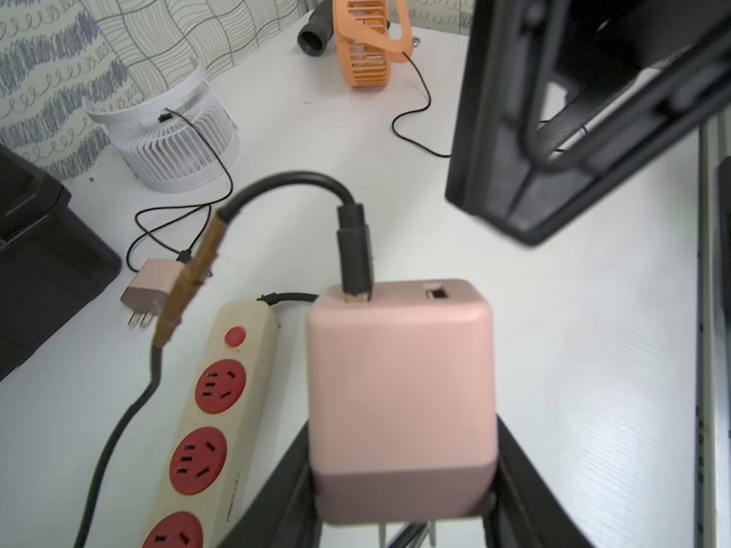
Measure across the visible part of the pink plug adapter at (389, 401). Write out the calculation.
Actual span ≈ 4.0 cm
Opposite edges: (309, 405), (494, 398)
Span in pixels = √((494 - 309)² + (405 - 398)²) = 185 px
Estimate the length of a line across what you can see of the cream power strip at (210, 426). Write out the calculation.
Actual span ≈ 5.3 cm
Opposite edges: (181, 417), (255, 440)
Span in pixels = √((255 - 181)² + (440 - 417)²) = 77 px
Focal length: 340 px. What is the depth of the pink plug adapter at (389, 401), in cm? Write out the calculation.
Distance from the camera = focal length × actual span / span in pixels = 340 × 4.0 / 185 = 7.4 cm
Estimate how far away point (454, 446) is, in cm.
7.3
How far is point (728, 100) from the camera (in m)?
0.073
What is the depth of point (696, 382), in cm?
25.2
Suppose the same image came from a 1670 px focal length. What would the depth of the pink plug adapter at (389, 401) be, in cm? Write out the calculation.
Distance from the camera = focal length × actual span / span in pixels = 1670 × 4.0 / 185 = 36.1 cm
